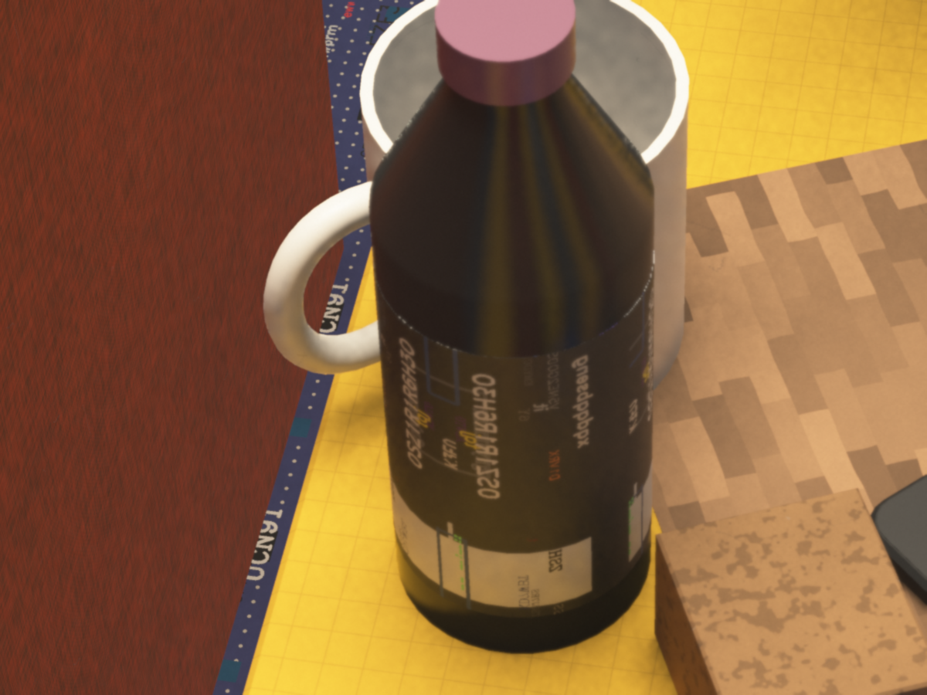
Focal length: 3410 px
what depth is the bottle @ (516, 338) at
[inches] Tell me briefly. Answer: 29.7 inches from the camera.
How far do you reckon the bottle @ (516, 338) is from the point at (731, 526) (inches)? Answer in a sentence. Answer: My estimate is 3.6 inches.
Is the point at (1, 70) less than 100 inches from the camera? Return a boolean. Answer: true
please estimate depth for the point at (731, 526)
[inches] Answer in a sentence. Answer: That's 32.0 inches.
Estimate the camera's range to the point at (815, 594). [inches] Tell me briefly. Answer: 31.4 inches, roughly.
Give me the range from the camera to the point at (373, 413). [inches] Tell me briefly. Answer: 35.2 inches.
